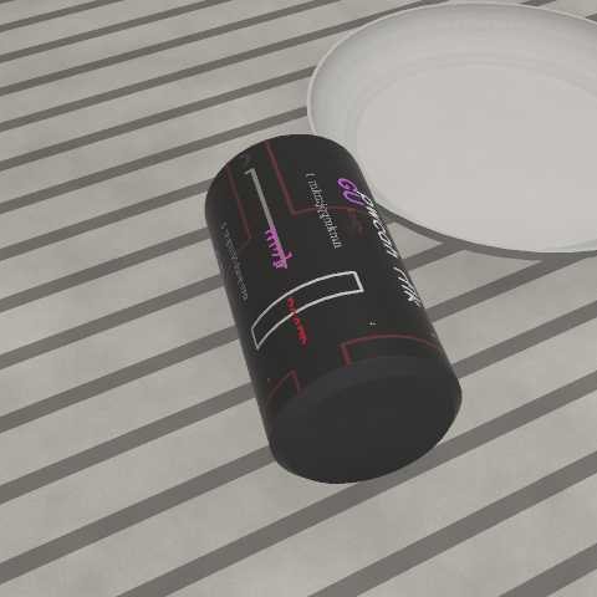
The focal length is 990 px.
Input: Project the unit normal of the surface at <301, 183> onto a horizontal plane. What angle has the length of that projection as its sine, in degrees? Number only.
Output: 2
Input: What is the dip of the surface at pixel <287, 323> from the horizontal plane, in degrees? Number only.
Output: 40
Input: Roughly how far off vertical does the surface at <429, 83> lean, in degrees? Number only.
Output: 90
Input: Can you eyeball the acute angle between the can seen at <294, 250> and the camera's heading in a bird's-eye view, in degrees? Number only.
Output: 17
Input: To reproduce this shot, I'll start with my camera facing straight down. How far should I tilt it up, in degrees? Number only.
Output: 43
